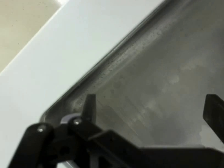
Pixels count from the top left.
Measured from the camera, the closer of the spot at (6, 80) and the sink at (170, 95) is the spot at (6, 80).
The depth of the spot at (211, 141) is 48 cm.
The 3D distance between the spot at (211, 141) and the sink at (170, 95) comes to 15 cm.
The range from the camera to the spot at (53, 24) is 31 cm.
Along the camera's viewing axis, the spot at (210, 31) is 42 cm out.
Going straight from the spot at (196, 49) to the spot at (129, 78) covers 16 cm.
